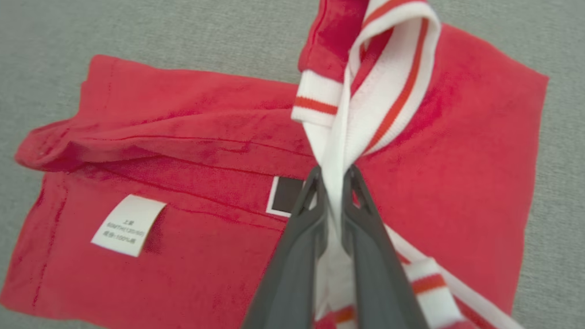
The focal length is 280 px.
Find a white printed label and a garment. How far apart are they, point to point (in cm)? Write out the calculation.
White printed label: pixel (122, 232), depth ≈ 15.3 cm
Garment: pixel (183, 138), depth ≈ 15.9 cm
Offset across the image ≈ 6.1 cm
Depth offset = 15.9 − 15.3 = 0.6 cm
Straight-line distance = √(offset across the image² + depth offset²) = √(6.1² + 0.6²) = 6.1 cm
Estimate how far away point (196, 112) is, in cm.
17.6
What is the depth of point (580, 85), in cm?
21.1
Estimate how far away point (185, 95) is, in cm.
18.1
